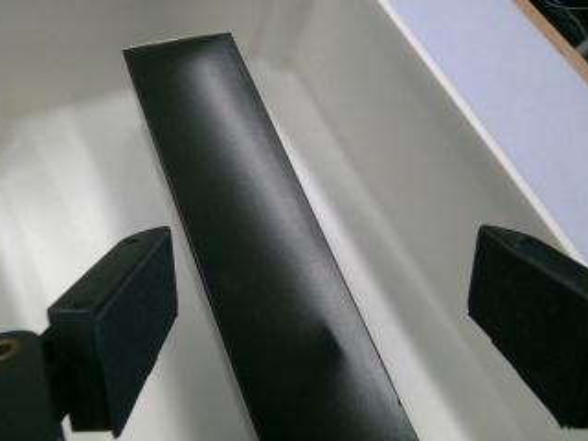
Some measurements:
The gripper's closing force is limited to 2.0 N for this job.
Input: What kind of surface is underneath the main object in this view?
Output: It is the smooth, pale, whitish-grey bottom of a bin or tray with raised sides.
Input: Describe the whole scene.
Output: A long, glossy black box-like object lies diagonally in a pale bin or tray with raised sides. Two dark gripper fingers come in from the left and right edges of the view. Beyond the rim at the upper right is a pale bluish surface with a brown edge.
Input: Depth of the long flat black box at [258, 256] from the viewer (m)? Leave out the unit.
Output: 0.143
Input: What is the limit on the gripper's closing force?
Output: 2.0 N
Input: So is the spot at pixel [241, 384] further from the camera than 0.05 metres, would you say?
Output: Yes
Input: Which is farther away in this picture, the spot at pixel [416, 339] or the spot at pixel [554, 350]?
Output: spot at pixel [416, 339]
